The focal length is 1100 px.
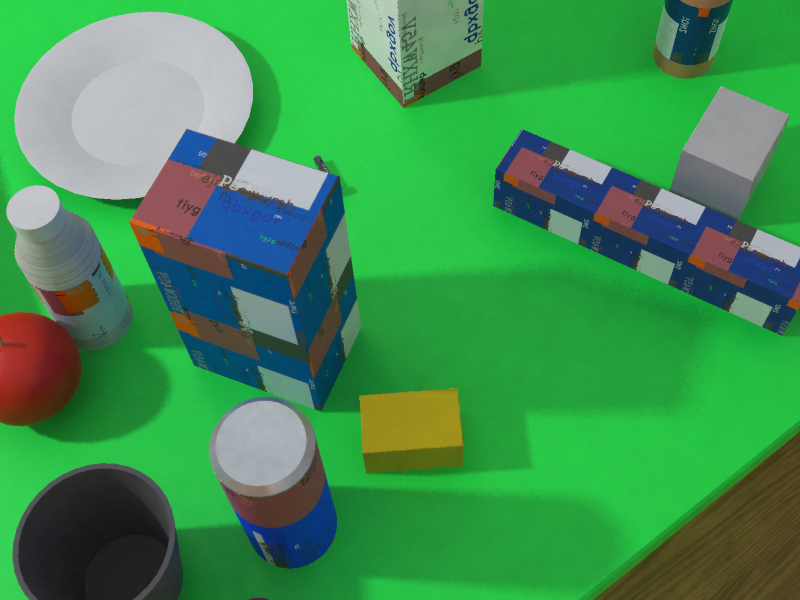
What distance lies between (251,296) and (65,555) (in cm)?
18.7

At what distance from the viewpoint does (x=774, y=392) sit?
693 millimetres

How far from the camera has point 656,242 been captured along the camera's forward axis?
701 mm

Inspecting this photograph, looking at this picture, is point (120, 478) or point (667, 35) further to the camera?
point (667, 35)

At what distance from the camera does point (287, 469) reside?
53.7 cm

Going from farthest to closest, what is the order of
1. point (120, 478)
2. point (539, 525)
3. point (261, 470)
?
point (539, 525), point (120, 478), point (261, 470)

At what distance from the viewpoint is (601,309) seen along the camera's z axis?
0.726 metres

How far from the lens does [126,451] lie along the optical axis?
689 millimetres

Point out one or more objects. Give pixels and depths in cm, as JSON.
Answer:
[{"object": "bottle", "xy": [68, 269], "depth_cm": 64.4}, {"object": "can", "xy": [275, 480], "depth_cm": 53.4}]

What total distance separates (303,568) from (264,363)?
0.123 metres

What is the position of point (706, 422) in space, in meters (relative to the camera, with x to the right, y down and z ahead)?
(0.190, 0.076, 0.684)

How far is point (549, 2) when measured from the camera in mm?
860

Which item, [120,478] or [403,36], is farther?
[403,36]

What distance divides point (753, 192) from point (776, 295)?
0.366 feet

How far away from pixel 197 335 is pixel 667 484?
298 mm

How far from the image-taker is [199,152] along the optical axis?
1.928 ft

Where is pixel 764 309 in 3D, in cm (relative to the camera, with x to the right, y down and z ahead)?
(23.0, 0.6, 69.8)

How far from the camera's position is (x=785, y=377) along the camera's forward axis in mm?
697
